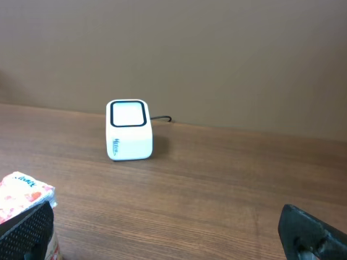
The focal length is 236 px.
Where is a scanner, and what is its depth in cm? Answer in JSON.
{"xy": [129, 129], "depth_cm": 45.2}
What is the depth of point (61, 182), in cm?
39.9
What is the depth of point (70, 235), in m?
0.302
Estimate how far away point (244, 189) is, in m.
0.396
